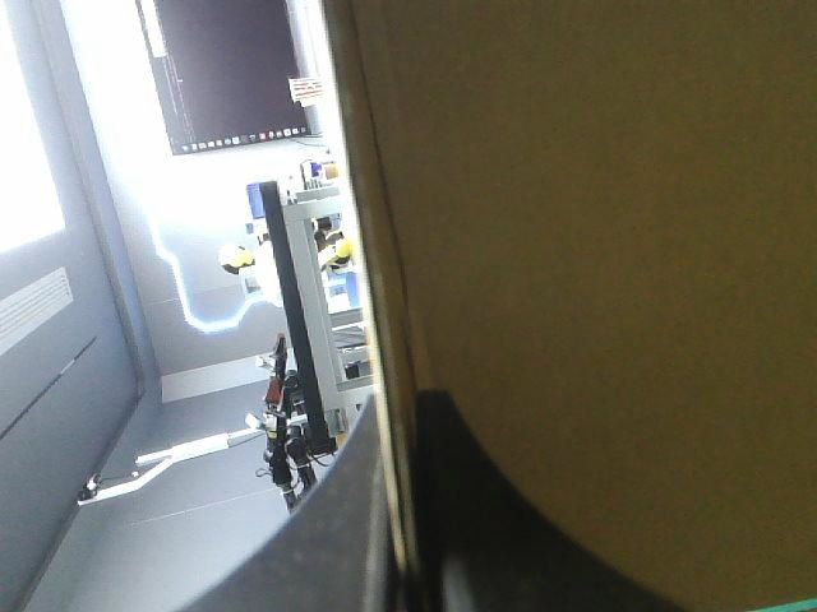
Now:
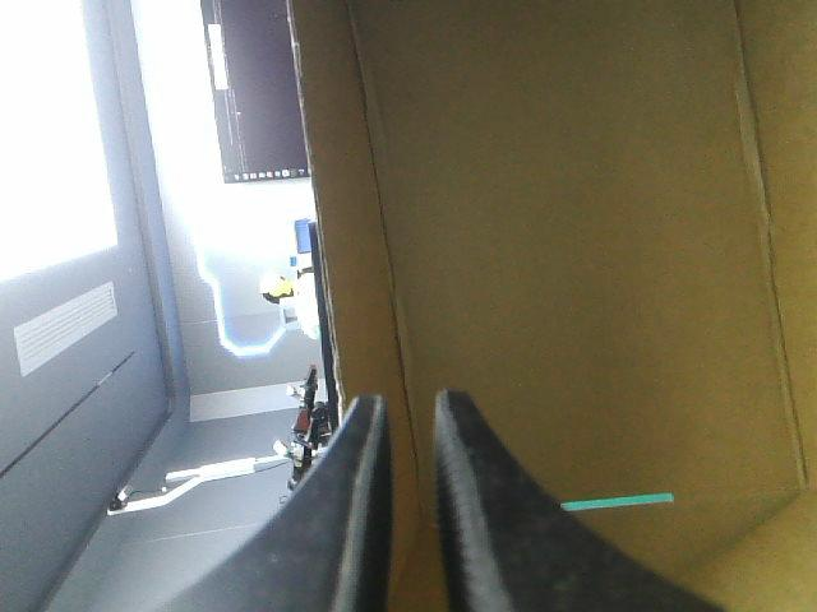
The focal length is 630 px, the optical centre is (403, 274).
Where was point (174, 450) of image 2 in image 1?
[145, 434]
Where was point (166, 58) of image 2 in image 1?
[97, 25]
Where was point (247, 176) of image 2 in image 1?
[195, 146]
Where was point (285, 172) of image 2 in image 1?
[235, 139]
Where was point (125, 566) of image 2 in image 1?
[108, 554]
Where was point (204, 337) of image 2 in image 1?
[169, 315]
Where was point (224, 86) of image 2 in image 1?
[161, 52]
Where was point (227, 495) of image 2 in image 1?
[207, 473]
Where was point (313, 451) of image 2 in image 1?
[287, 421]
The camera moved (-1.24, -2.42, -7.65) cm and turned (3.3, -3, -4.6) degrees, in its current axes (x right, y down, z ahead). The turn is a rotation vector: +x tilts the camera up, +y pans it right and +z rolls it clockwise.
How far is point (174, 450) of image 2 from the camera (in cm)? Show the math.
In image 1: (145, 434)
Lens distortion: small
With the camera's turn undone = (145, 434) rotated by (-3.3, 3, 4.6) degrees = (166, 450)
Parallax in x = 166 - 174 = -8 px, too small to triangulate
Depth by eye ≈ 487.2 cm
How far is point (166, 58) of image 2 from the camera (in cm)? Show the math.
In image 1: (97, 25)
Lens distortion: small
With the camera's turn undone = (97, 25) rotated by (-3.3, 3, 4.6) degrees = (161, 50)
Parallax in y = 50 - 58 = -8 px, too small to triangulate
Depth by eye ≈ 514.4 cm
